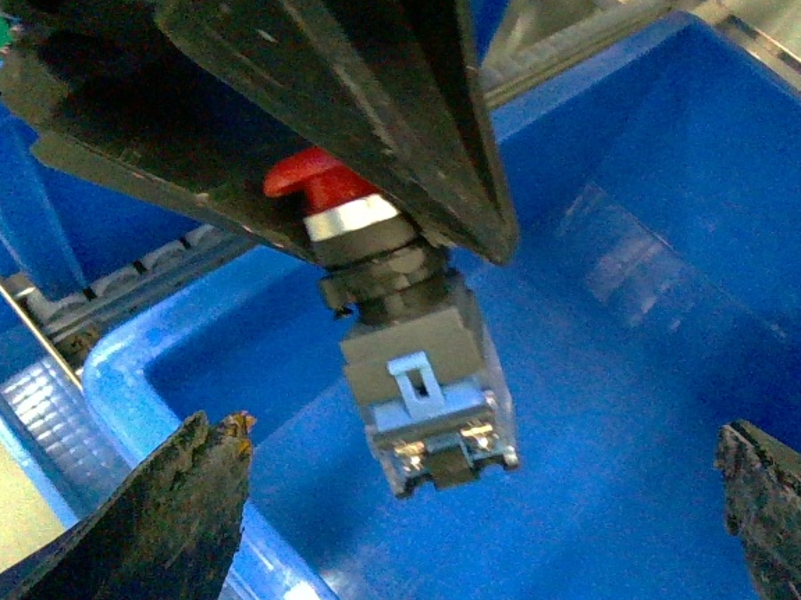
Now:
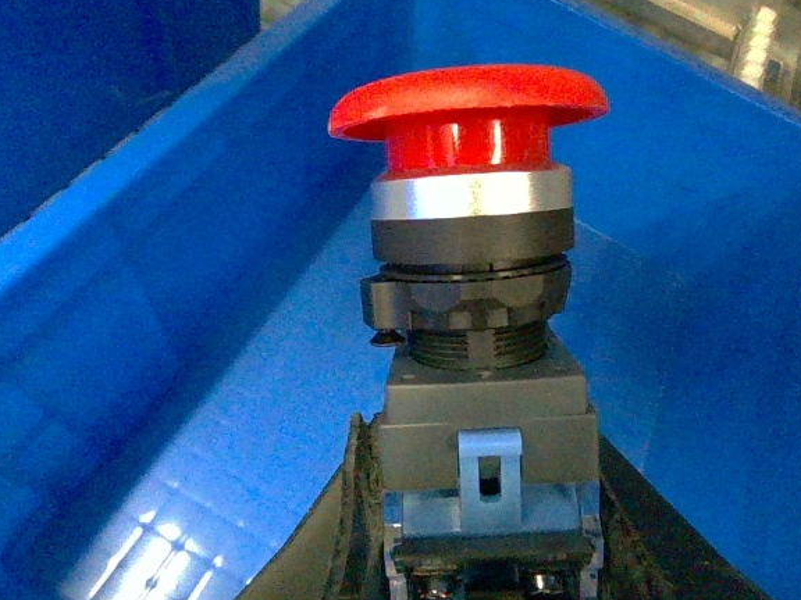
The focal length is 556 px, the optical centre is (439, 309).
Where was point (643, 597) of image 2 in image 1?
on the gripper
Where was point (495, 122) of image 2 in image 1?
moved
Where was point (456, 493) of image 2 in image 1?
moved
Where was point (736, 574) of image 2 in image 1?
on the gripper
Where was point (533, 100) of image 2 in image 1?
moved
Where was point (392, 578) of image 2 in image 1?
on the gripper
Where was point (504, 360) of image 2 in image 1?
moved
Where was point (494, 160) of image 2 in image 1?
moved
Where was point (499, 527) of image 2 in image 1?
moved
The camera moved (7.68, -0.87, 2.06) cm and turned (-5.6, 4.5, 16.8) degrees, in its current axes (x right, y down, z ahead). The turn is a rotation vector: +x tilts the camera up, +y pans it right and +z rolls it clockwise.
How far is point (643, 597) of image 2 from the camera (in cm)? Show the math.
In image 1: it moves with the camera, so can't triangulate
Depth ≈ 6.7 cm
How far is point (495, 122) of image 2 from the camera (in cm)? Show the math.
In image 1: it moved, so can't triangulate
Depth ≈ 7.0 cm
